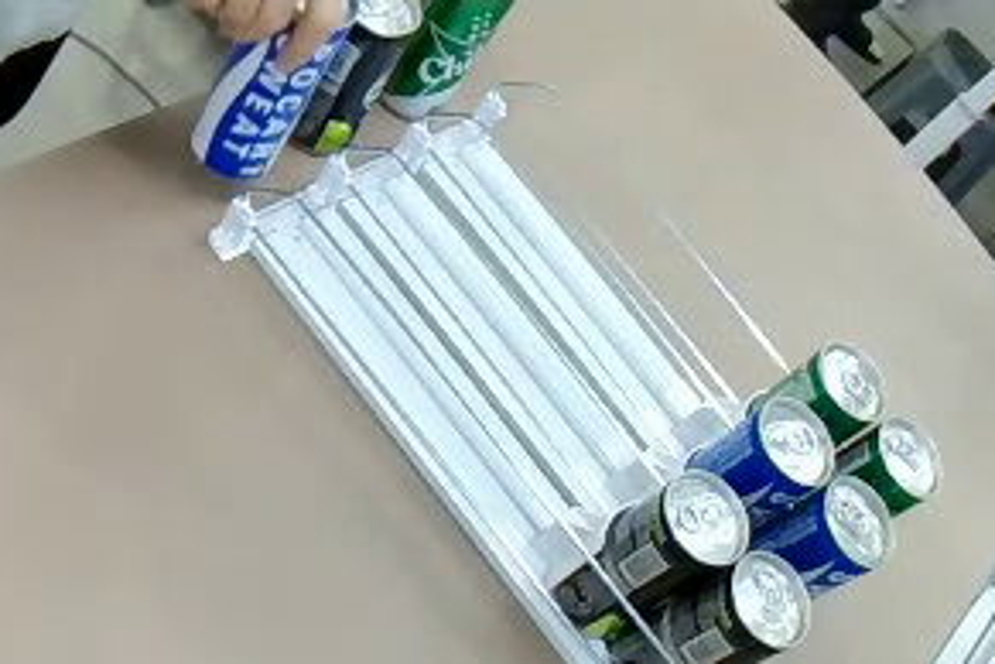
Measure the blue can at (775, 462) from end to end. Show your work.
Physical size ≈ 5.3 cm
Edge pixels: (738, 425), (808, 495)
Size in the image = sqrt((808 - 738)^2 + (495 - 425)^2) = 99 px
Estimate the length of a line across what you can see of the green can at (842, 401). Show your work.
Physical size ≈ 5.0 cm
Edge pixels: (804, 363), (867, 426)
Size in the image = sqrt((867 - 804)^2 + (426 - 363)^2) = 89 px
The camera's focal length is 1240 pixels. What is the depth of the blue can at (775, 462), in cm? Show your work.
Depth = focal length * physical size / size in the image = 1240 * 5.3 / 99 = 66.4 cm
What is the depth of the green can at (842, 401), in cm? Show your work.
Depth = focal length * physical size / size in the image = 1240 * 5.0 / 89 = 69.7 cm
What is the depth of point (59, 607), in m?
0.581
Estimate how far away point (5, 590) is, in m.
0.574
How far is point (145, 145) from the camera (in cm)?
71.5
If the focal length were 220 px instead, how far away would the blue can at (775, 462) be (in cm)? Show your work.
Depth = focal length * physical size / size in the image = 220 * 5.3 / 99 = 11.8 cm
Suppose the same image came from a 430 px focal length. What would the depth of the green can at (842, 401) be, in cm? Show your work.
Depth = focal length * physical size / size in the image = 430 * 5.0 / 89 = 24.2 cm
